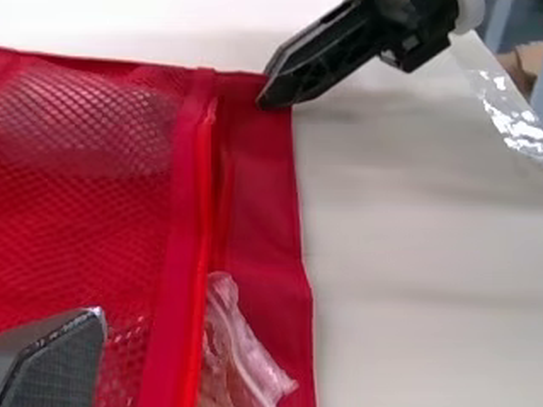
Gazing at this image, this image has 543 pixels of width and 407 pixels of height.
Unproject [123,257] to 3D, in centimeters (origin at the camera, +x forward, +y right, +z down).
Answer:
(23.4, -5.2, 1.9)

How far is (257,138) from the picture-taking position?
0.319 meters

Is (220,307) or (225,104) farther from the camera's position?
(225,104)

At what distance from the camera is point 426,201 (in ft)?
0.967

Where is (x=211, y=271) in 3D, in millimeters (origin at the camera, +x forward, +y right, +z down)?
(233, -21, 24)

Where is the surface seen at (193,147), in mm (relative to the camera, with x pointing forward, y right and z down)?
(281, -32, -23)

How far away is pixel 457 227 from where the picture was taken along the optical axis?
0.924 feet

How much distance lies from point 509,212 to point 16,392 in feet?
0.856

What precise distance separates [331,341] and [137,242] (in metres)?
0.078

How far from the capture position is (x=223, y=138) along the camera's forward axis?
309mm

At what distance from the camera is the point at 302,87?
1.105 feet

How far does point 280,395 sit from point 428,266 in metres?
0.090

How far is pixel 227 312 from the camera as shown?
0.717 feet

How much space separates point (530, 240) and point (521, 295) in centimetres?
3.7

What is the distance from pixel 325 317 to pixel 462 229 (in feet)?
0.274

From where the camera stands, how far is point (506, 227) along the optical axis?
0.933 feet

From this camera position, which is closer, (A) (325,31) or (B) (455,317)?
(B) (455,317)

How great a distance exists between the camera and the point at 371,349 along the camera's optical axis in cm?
22.1

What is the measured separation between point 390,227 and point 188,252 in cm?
8.9

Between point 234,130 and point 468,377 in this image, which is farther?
point 234,130

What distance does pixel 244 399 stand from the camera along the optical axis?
0.194 m
